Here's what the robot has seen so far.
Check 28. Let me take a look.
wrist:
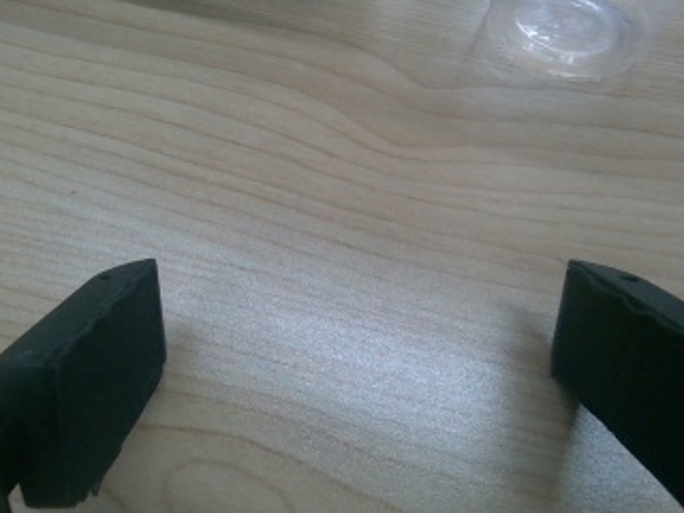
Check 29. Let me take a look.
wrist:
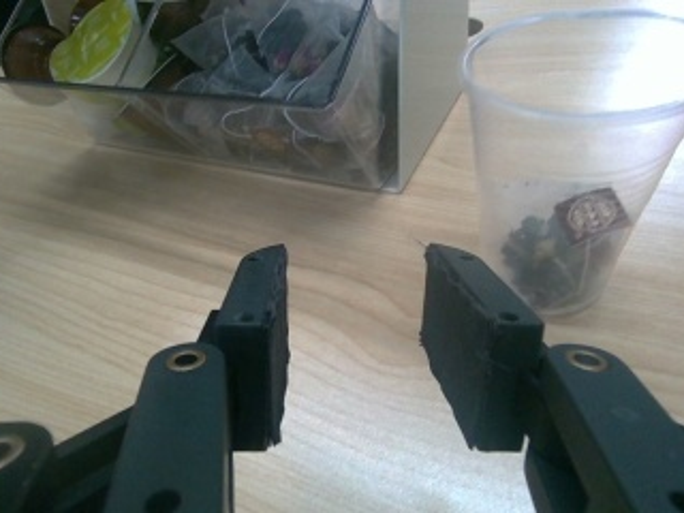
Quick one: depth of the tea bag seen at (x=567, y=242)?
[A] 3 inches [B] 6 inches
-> B
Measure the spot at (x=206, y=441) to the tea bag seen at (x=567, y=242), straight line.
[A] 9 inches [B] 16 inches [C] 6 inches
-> C
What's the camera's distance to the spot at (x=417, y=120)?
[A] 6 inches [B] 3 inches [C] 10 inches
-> C
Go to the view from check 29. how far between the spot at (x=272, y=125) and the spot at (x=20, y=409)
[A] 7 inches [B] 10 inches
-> A
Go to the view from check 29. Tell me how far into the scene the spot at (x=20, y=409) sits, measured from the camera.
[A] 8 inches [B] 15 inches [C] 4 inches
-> A
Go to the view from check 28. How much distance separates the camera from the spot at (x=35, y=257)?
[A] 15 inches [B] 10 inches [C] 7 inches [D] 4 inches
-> D
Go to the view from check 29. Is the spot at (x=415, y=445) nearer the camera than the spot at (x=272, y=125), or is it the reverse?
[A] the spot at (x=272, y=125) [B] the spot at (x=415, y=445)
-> B
